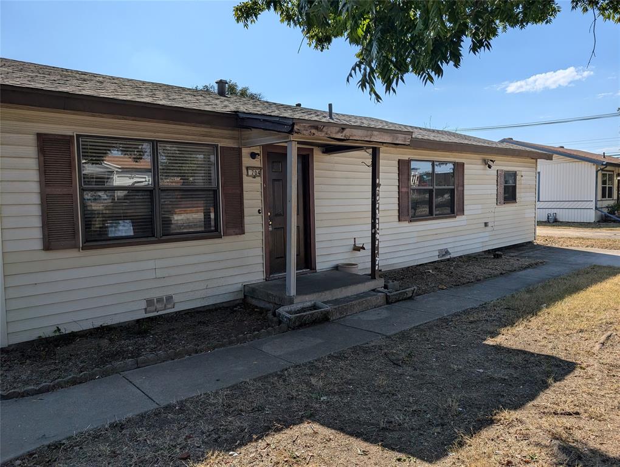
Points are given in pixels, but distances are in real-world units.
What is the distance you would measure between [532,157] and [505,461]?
11879 millimetres

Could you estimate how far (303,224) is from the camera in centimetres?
736

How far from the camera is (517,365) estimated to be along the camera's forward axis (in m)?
4.14

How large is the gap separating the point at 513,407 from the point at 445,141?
692 centimetres

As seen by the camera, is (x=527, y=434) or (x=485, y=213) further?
(x=485, y=213)

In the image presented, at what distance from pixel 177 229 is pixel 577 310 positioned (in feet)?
18.8

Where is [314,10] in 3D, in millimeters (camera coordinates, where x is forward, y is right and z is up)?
(3430, 37, 1832)

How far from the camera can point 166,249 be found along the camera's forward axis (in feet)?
18.6

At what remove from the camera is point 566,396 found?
11.4 feet

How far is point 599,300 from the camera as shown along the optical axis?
6.36 meters

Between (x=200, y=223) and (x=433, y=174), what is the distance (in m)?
5.89

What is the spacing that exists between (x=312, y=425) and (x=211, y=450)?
0.75 metres

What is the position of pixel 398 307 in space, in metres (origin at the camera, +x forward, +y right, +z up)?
(6.42, 1.36, -1.14)

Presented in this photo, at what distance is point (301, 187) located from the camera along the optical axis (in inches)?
289

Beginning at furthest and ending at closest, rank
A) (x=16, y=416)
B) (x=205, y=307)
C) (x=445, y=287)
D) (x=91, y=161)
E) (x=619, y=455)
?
(x=445, y=287)
(x=205, y=307)
(x=91, y=161)
(x=16, y=416)
(x=619, y=455)

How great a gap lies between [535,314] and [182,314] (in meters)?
4.91

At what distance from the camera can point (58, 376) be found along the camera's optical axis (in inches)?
156

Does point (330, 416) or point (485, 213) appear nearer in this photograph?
point (330, 416)

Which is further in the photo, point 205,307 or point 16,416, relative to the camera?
point 205,307

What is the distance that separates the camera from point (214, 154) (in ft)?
19.9

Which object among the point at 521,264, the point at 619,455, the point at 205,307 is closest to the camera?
the point at 619,455

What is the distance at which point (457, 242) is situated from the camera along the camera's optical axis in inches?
411

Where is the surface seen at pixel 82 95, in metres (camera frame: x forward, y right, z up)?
(4.52, -2.46, 1.50)
